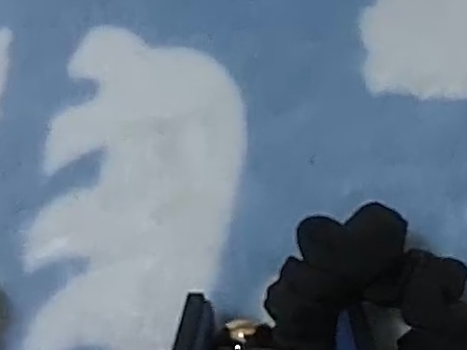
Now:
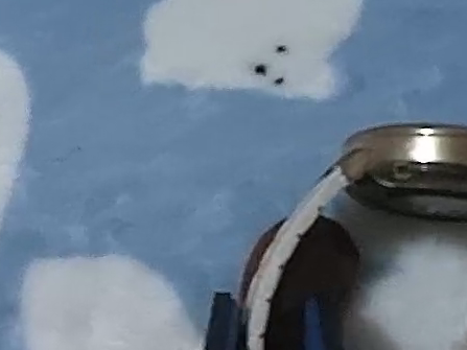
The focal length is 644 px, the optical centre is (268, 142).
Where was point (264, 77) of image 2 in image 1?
out of view
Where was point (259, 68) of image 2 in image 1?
out of view
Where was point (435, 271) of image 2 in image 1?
out of view
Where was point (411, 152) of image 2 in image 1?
out of view
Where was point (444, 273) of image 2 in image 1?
out of view
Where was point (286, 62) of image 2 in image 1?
out of view
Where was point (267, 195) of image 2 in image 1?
out of view
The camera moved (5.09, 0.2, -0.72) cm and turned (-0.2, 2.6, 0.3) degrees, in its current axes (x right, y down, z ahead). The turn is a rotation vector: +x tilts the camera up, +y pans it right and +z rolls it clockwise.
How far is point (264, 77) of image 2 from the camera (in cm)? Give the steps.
In image 1: out of view, so can't triangulate
Estimated depth ≈ 16.6 cm
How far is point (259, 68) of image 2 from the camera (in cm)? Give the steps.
In image 1: out of view, so can't triangulate
Estimated depth ≈ 16.8 cm
